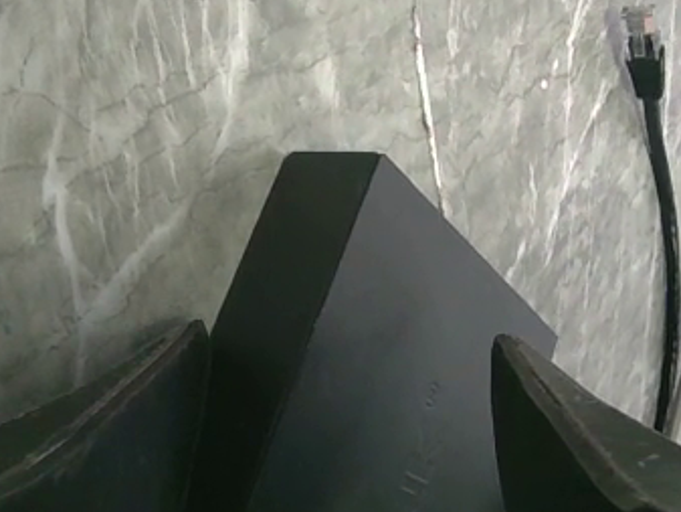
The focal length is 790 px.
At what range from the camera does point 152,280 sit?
14.7 centimetres

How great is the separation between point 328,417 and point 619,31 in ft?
0.733

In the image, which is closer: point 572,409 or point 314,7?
point 572,409

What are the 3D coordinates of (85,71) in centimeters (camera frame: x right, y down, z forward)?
(-4.2, -3.1, 13.3)

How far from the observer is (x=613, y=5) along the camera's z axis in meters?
0.298

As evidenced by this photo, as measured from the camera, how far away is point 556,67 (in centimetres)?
26.5

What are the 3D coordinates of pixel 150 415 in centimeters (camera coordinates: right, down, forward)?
(-2.8, 2.4, 11.9)

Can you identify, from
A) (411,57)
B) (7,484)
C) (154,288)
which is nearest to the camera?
(7,484)

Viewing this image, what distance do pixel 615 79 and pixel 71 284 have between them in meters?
0.241

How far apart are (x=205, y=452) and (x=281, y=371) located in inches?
0.81

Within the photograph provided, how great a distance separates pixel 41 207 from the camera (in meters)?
0.129

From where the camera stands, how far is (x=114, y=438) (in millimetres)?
103

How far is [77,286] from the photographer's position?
135 millimetres

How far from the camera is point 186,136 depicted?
150mm

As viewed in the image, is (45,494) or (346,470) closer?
(45,494)

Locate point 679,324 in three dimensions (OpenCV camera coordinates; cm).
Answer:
(17.2, 3.5, 39.3)

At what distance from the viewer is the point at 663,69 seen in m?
0.315

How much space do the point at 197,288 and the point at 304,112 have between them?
0.046 meters

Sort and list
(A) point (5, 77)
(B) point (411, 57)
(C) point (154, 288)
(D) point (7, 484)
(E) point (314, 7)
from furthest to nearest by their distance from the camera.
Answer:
(B) point (411, 57)
(E) point (314, 7)
(C) point (154, 288)
(A) point (5, 77)
(D) point (7, 484)

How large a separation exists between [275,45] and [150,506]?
9.5 centimetres

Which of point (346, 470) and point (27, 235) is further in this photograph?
point (346, 470)

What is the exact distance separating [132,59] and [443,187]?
10.3 centimetres

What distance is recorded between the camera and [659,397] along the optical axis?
37.8 cm
